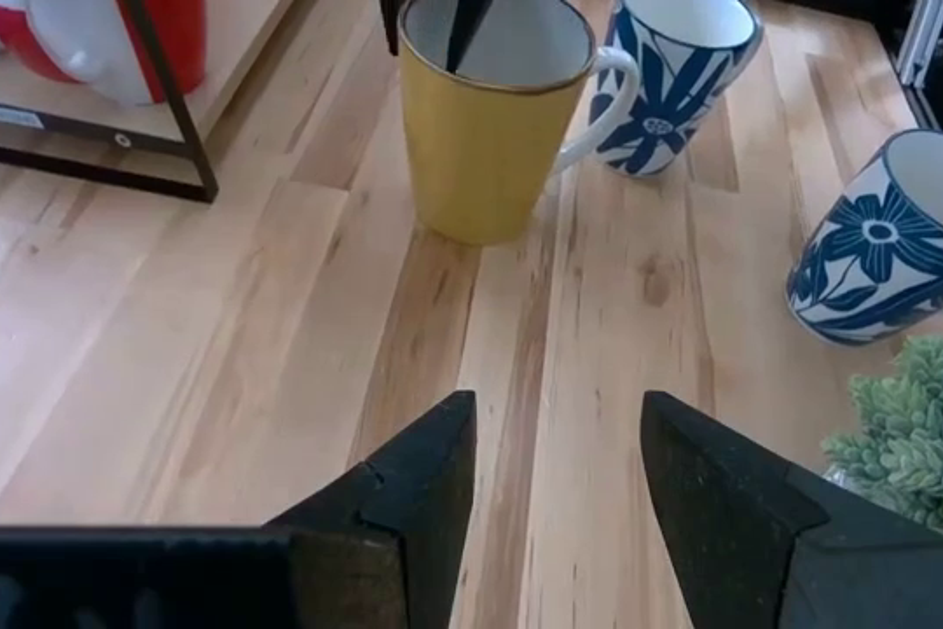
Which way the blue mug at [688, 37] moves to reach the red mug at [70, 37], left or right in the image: left.
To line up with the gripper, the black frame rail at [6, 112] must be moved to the right in this image.
